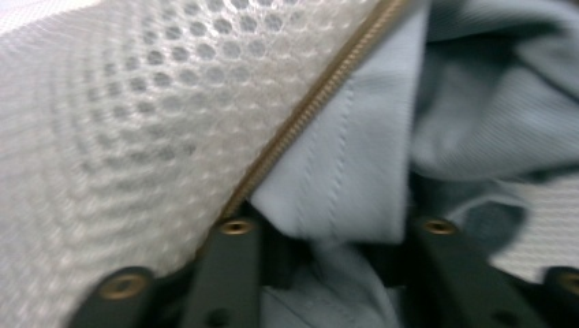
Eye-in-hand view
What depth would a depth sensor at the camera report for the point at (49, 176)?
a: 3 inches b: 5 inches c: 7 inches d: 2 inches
a
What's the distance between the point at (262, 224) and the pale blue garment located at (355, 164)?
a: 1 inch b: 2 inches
a
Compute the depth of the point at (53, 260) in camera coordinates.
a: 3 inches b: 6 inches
a
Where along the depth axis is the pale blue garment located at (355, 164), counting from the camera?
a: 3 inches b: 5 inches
a
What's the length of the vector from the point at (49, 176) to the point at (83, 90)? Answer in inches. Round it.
1 inch.
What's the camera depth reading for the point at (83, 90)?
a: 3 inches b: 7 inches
a
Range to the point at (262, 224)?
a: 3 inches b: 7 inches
a
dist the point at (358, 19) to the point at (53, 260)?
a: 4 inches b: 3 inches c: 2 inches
a
